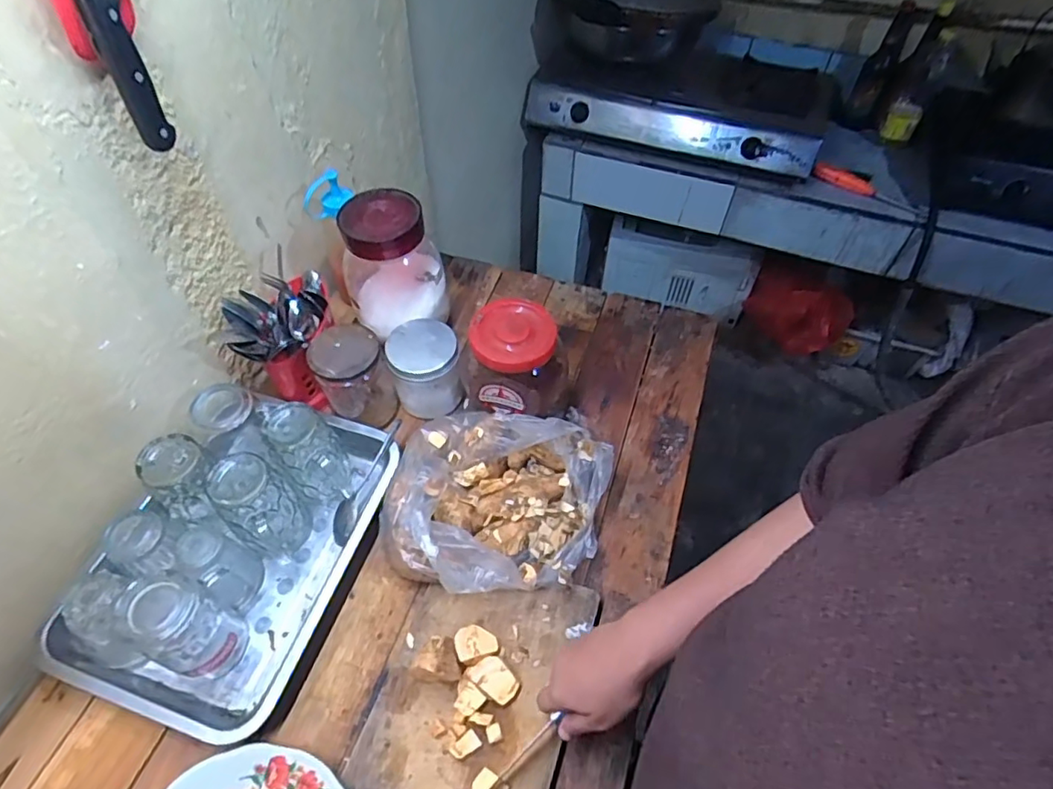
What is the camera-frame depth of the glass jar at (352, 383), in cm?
72.5
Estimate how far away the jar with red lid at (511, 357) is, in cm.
72.7
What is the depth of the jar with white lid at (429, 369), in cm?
74.4
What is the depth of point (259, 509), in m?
0.593
